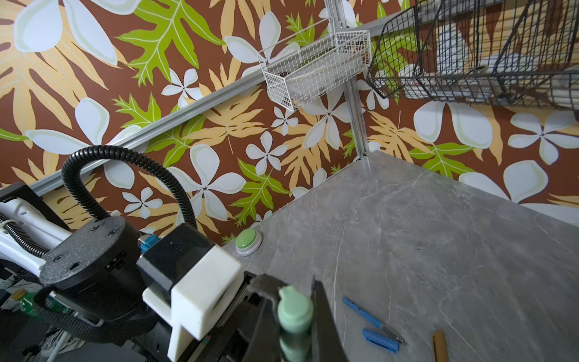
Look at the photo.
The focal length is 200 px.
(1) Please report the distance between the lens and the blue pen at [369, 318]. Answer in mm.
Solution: 378 millimetres
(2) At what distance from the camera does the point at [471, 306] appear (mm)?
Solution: 342 millimetres
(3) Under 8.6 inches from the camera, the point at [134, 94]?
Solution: No
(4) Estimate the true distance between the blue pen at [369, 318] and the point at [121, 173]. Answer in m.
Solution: 0.692 metres
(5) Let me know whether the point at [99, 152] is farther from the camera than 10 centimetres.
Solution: Yes
